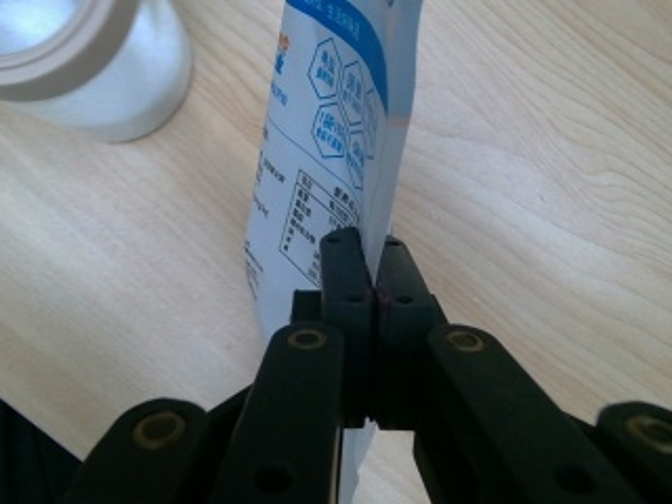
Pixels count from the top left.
The point at <97, 76> is at a depth of 6.0 in.
The point at <118, 202> is at a depth of 8.9 in.
Along the camera's viewing axis, the point at <250, 194> is 9.1 in out.
The distance from the camera to the point at <286, 345> is 2.8 in.
The distance between the lens and the point at <383, 349> is 3.2 in.
From where the picture was taken, the point at <437, 343> is about 2.9 in away.
Along the camera's viewing axis, the point at <408, 82> is 3.2 in out.
